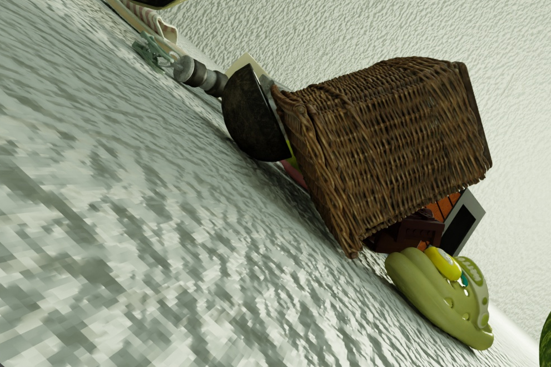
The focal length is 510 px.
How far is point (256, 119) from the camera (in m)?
0.579
